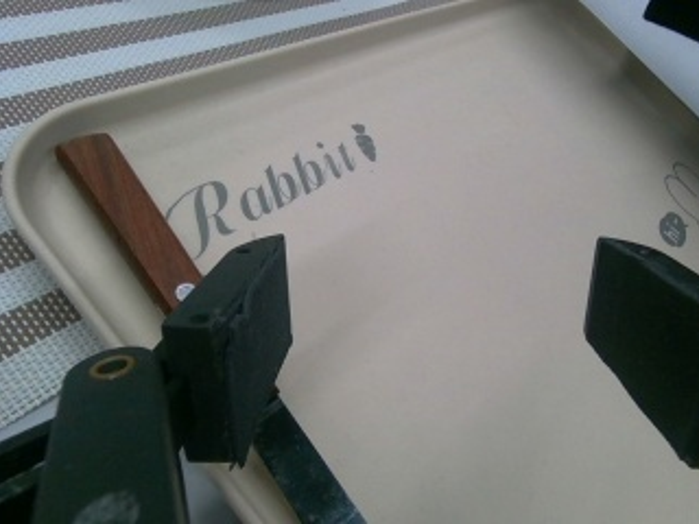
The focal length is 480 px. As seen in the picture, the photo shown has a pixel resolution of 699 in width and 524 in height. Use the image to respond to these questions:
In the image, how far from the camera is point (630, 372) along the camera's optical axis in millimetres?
86

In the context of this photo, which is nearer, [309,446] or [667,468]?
[309,446]

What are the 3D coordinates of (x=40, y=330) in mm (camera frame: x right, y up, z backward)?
(-82, -18, -133)

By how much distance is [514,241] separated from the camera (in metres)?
0.208

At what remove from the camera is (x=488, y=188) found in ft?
0.720

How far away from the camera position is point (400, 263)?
0.181 meters

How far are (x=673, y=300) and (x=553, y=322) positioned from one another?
12.4 cm

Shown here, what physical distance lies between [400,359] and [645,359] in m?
0.089

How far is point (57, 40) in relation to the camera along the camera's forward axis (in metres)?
0.181

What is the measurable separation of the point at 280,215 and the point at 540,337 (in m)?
0.113

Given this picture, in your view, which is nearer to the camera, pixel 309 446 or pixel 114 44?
pixel 309 446

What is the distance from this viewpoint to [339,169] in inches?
7.60

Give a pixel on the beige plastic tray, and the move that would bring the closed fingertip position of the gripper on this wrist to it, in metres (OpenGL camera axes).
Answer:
(475, 271), offset (0.032, -0.002, -0.082)

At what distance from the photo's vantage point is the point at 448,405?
0.159 meters

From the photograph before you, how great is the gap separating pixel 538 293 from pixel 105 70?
19.1 centimetres

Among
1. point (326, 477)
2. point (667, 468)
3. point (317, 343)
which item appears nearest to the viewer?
point (326, 477)

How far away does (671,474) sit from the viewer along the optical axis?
17.5 centimetres

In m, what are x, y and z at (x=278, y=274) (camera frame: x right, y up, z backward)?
(-0.014, -0.002, -0.095)
